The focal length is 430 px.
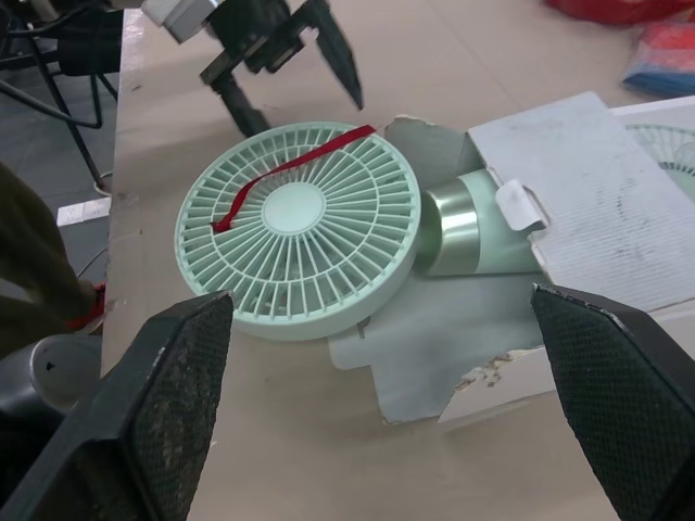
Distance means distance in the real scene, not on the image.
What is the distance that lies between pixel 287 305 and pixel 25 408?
9.54 inches

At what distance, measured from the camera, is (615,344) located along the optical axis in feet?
0.229

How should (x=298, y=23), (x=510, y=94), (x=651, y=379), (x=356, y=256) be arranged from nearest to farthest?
(x=651, y=379)
(x=356, y=256)
(x=298, y=23)
(x=510, y=94)

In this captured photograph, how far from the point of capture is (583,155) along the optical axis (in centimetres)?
23.5

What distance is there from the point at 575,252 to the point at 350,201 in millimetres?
112

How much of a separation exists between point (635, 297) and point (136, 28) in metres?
0.582

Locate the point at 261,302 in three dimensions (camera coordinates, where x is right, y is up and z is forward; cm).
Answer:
(-4.1, -1.9, 20.2)

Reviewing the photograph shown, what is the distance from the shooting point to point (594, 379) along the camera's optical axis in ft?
0.248

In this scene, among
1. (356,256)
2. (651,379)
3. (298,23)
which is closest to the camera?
(651,379)

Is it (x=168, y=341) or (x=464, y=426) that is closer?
(x=168, y=341)

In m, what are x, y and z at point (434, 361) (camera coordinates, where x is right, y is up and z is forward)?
(0.051, -0.058, 0.251)

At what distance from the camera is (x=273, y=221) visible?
0.741 feet

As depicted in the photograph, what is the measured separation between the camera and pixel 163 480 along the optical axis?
0.062m

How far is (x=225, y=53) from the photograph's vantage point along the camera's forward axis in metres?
0.276

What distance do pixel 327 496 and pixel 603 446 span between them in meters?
0.170

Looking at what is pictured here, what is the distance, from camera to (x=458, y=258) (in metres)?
0.237

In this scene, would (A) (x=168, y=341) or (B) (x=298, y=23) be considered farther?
(B) (x=298, y=23)

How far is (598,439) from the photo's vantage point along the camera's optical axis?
0.075 meters

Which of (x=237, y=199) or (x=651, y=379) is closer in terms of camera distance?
(x=651, y=379)

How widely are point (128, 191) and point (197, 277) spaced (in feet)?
0.591

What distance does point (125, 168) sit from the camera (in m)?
0.361

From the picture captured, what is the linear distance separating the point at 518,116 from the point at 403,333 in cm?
15.0

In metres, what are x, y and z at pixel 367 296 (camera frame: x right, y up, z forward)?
(0.009, -0.016, 0.197)
